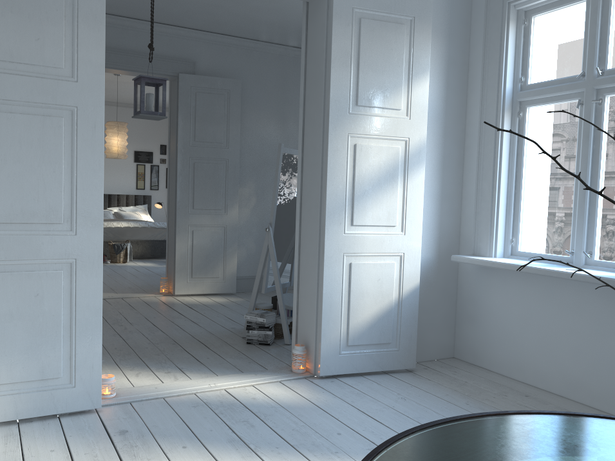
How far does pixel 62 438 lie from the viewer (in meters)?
2.50

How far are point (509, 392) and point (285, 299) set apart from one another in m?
1.79

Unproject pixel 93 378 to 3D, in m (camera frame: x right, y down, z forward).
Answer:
(-1.05, 0.73, 2.78)

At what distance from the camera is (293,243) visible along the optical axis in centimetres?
469

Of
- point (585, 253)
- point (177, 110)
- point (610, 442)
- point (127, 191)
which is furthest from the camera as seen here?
point (127, 191)

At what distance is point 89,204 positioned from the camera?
272 centimetres

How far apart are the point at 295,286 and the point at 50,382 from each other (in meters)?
1.58

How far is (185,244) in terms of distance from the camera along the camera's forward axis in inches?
239

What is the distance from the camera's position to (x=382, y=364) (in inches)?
142

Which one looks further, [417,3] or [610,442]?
[417,3]

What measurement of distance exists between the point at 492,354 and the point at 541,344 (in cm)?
40

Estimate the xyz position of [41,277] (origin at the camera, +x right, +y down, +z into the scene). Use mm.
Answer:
(-1239, 218, 2640)

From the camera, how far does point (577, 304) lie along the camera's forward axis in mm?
3232

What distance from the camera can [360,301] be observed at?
11.5 ft

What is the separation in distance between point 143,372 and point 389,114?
217 cm

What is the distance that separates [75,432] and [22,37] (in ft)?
5.88

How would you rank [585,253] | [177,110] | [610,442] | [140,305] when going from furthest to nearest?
[177,110]
[140,305]
[585,253]
[610,442]

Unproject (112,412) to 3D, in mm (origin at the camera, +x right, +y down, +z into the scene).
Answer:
(-971, 905, 2818)

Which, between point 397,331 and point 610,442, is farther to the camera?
point 397,331

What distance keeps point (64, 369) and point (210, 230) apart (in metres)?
3.50

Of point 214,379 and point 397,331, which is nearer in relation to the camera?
point 214,379

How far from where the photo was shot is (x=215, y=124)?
6099 millimetres

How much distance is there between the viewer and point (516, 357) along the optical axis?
11.8 ft
